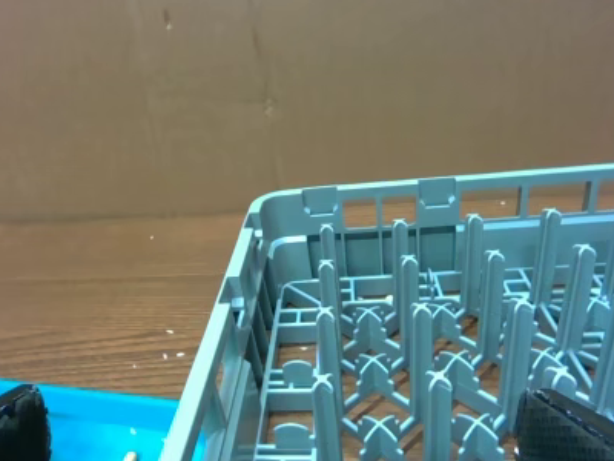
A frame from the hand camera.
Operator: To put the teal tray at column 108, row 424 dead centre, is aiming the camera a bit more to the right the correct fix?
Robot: no
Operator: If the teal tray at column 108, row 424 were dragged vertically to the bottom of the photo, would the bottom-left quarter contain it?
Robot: yes
